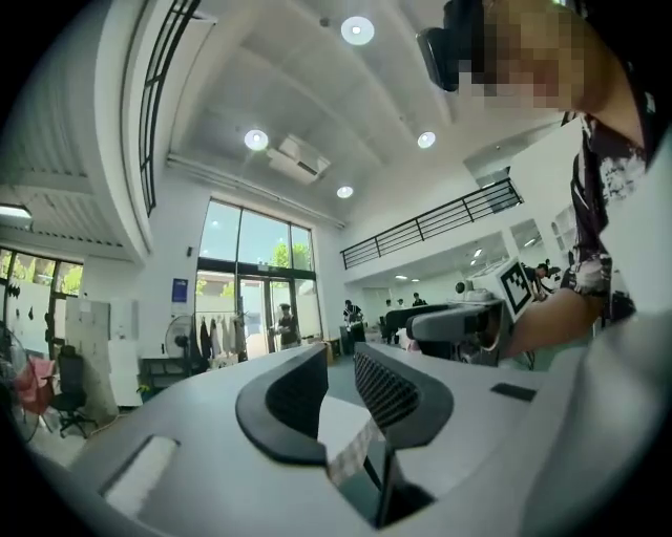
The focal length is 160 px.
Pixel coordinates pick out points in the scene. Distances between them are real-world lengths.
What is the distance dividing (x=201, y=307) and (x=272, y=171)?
4.30 meters

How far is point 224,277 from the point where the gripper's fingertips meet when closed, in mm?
4493

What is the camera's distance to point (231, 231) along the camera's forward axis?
12.912 ft

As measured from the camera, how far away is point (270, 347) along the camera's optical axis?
151.01 inches

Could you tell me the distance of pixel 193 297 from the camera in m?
2.70

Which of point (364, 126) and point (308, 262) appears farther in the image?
point (308, 262)

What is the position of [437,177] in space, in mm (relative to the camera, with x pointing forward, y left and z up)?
(4119, -3103, 2812)

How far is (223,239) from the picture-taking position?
3.70m

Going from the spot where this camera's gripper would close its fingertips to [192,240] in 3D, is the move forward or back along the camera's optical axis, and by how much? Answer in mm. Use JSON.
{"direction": "forward", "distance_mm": 2806}

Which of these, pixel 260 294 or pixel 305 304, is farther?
pixel 305 304

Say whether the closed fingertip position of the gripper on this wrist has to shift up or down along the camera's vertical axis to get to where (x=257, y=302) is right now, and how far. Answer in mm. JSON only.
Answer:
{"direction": "down", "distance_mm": 925}

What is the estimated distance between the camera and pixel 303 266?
553.9cm

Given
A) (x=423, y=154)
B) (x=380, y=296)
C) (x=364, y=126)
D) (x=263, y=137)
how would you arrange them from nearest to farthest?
(x=263, y=137), (x=364, y=126), (x=423, y=154), (x=380, y=296)

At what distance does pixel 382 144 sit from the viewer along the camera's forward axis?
3.93 metres

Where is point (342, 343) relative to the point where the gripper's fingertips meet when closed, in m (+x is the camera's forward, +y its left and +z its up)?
(4.659, -0.135, -2.394)

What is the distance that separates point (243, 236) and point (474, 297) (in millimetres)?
5073

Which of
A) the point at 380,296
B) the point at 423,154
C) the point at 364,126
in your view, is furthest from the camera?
the point at 380,296

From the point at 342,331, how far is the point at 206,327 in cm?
386.6

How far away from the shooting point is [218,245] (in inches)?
141.23

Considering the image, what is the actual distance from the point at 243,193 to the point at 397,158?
16.296 feet

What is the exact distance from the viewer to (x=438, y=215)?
4052 mm

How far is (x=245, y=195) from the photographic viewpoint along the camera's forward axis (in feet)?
13.73

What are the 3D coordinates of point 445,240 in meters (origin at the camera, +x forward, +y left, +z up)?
(3.919, -3.002, 0.740)

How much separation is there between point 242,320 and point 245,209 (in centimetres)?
335.7

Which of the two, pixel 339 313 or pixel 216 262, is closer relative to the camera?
pixel 216 262

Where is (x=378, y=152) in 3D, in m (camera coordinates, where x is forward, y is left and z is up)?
(4.204, -1.241, 3.550)

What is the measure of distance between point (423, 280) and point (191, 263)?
703.6cm
